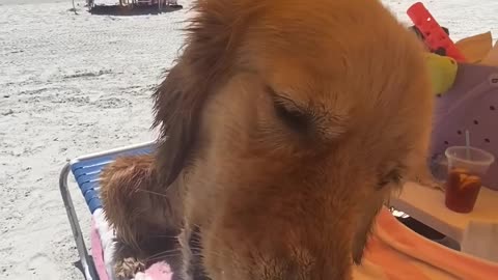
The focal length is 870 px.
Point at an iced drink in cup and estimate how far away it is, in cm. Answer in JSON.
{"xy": [465, 176], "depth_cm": 156.2}
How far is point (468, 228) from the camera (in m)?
1.515
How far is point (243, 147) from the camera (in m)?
1.199
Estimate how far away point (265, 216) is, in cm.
115.9
